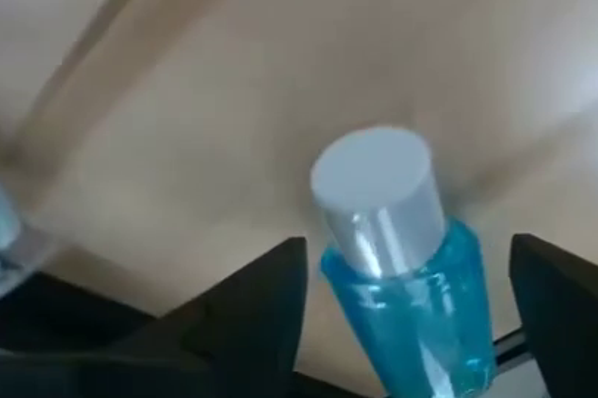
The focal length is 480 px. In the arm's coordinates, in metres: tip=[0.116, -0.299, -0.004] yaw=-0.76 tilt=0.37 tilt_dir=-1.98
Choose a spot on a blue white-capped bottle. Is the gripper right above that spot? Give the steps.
Blue white-capped bottle: pixel (399, 264)
Where the gripper would land: (415, 253)
Offset right in the image ≈ -0.006 m
Offset up in the image ≈ 0.014 m (as if seen from straight overhead; perspective puts the point's pixel below the landing spot)
Image right, in the arm's axes = (cos(yaw), sin(yaw)) = (cos(-0.76), sin(-0.76)) = (0.725, -0.689)
Image up, in the arm's axes = (-sin(yaw), cos(yaw)) = (0.689, 0.725)
Move = offset right × image right + offset up × image up = -0.006 × (0.725, -0.689) + 0.014 × (0.689, 0.725) = (0.005, 0.014) m
New position = tip + move = (0.116, -0.299) + (0.005, 0.014) = (0.121, -0.285) m
Length of the move = √(0.005² + 0.014²) = 0.015 m
Lined up (within 0.02 m)? 0.015 < 0.02, so yes
